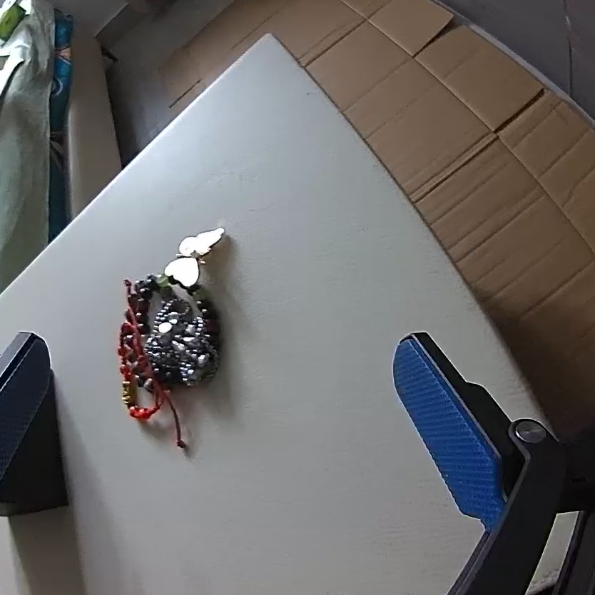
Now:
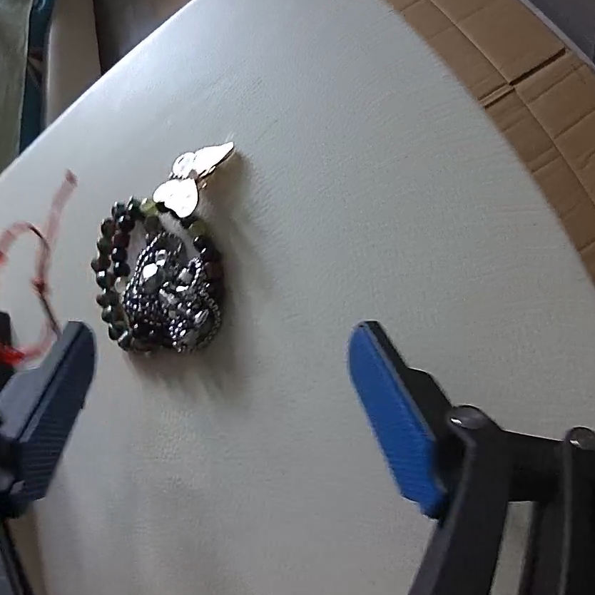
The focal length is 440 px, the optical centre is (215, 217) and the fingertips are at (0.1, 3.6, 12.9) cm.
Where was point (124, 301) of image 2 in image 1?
[147, 352]
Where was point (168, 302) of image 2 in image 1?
[179, 349]
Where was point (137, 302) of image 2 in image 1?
[156, 352]
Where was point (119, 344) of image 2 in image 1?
[145, 389]
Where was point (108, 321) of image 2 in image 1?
[135, 373]
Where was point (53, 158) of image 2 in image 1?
[83, 241]
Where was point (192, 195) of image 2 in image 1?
[194, 270]
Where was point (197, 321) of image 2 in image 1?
[200, 362]
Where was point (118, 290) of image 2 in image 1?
[142, 344]
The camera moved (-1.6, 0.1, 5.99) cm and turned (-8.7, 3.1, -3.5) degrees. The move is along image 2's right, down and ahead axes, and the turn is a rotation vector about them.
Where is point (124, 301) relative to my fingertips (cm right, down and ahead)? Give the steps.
Same point in image 1: (147, 352)
Lens distortion: too large to triangulate
Depth: about 18.7 cm
Right of the camera: about -4.0 cm
Down from the camera: about 3.7 cm
Offset = (right, down, depth) - fingertips = (-4.0, 3.7, 18.7) - (0.1, 3.6, 12.9) = (-4.1, 0.1, 5.8) cm
Would closing now pinch that exact spot? no
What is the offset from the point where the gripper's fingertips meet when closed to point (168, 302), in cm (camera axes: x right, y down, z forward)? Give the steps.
Same point in image 1: (179, 349)
Lens distortion: too large to triangulate
Depth: about 17.3 cm
Right of the camera = (x - centre x) * depth / focal length = (168 - 215) * 17.3 / 440 = -1.8 cm
Down from the camera = (y - centre y) * depth / focal length = (302 - 217) * 17.3 / 440 = 3.3 cm
Offset = (right, down, depth) - fingertips = (-1.8, 3.3, 17.3) - (0.1, 3.6, 12.9) = (-1.9, -0.3, 4.4) cm
Would closing now pinch that exact spot? no
